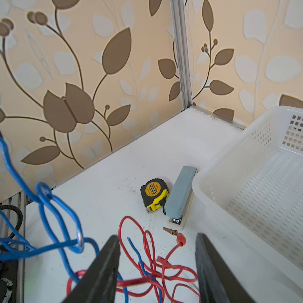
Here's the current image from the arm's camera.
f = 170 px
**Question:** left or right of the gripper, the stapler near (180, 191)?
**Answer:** right

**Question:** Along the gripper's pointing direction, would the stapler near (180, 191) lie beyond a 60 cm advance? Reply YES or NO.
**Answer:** NO

